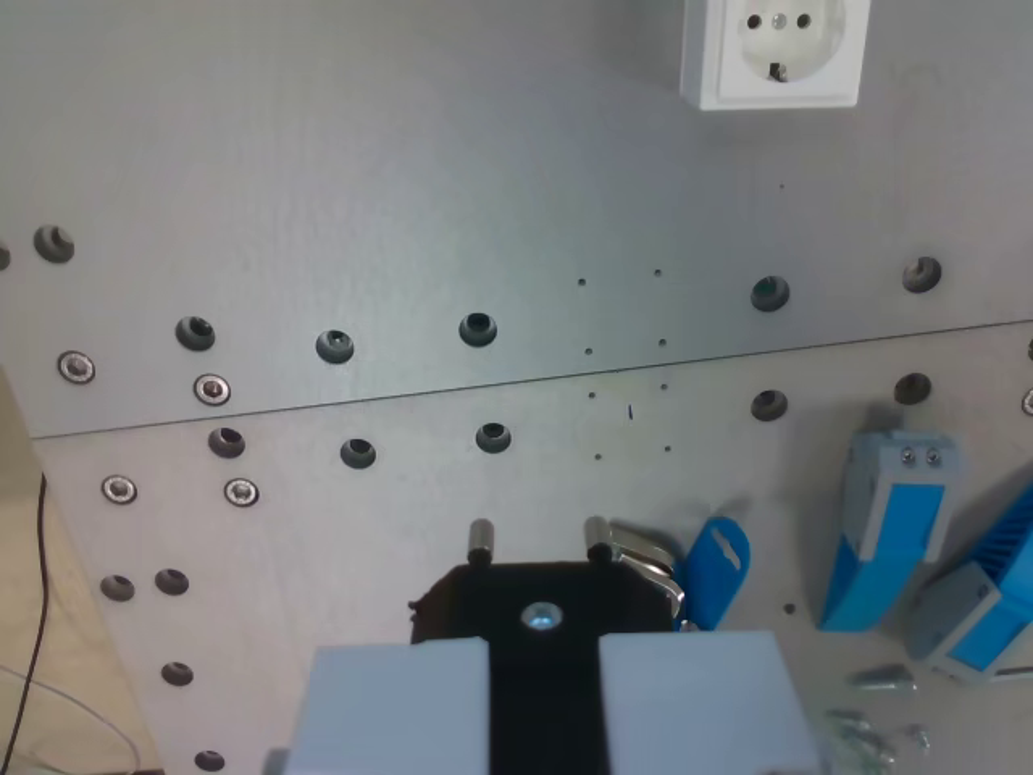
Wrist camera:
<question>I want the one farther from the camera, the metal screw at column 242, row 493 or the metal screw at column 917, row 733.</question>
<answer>The metal screw at column 917, row 733</answer>
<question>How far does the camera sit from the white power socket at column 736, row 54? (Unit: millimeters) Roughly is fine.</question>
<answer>366 mm</answer>
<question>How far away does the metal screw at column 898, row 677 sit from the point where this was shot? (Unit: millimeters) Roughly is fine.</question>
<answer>576 mm</answer>
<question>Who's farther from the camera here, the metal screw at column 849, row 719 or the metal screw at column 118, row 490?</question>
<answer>The metal screw at column 849, row 719</answer>
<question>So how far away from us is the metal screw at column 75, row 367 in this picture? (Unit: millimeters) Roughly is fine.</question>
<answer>480 mm</answer>
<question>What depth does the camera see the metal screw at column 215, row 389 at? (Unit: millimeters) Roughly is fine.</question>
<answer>486 mm</answer>
